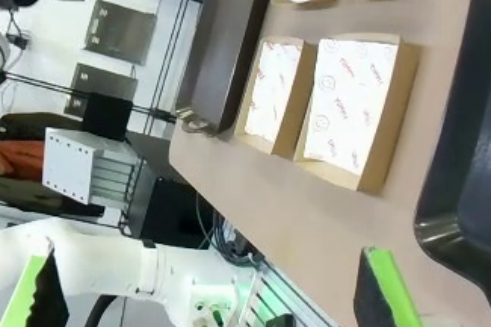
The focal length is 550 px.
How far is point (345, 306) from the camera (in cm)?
47.8
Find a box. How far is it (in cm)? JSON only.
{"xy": [370, 117], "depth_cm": 49.1}
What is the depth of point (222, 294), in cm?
97.2
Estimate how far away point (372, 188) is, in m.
0.481
